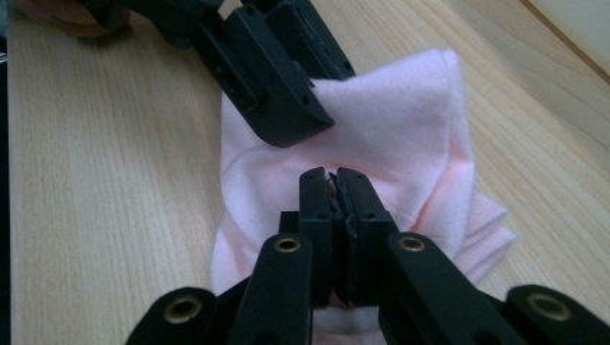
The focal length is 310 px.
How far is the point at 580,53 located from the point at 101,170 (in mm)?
236

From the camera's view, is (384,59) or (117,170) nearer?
(117,170)

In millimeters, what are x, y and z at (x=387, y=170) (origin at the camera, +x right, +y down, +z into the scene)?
(26, -1, 97)

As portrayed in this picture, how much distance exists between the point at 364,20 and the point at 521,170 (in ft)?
0.357

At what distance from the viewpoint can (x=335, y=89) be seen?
0.277 ft

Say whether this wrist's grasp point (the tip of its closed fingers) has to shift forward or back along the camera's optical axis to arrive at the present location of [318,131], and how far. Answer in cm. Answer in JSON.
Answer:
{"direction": "back", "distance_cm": 2.8}

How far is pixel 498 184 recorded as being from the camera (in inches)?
4.98

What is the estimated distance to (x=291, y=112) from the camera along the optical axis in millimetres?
88

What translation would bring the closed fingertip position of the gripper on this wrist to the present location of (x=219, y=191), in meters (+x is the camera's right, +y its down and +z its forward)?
(-0.042, 0.001, 0.009)

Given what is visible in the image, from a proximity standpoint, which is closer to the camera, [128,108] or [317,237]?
[317,237]

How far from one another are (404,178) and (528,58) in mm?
123

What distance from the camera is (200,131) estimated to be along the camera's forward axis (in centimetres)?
13.4

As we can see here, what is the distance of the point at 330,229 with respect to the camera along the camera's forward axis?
6.8cm

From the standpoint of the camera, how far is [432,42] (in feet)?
0.540

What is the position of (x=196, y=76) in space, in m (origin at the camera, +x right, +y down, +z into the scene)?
(-0.051, -0.045, 0.148)

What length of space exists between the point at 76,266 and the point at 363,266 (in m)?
0.100

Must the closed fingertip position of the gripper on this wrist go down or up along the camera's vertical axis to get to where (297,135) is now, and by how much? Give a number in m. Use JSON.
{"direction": "up", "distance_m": 0.017}

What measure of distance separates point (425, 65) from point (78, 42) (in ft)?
0.553

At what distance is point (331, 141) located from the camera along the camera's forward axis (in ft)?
0.307

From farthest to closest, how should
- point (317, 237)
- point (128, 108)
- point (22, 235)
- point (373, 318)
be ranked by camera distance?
point (128, 108), point (22, 235), point (373, 318), point (317, 237)

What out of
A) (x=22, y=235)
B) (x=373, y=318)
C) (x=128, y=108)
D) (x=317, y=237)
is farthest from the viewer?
(x=128, y=108)

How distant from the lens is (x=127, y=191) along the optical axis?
0.120 m

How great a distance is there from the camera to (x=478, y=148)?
13.4 cm

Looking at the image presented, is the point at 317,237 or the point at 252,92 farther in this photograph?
the point at 252,92

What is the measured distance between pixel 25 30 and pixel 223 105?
12.6 centimetres

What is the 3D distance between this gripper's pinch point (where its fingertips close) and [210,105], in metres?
0.069

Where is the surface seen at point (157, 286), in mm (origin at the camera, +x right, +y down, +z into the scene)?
(-50, 39, 105)
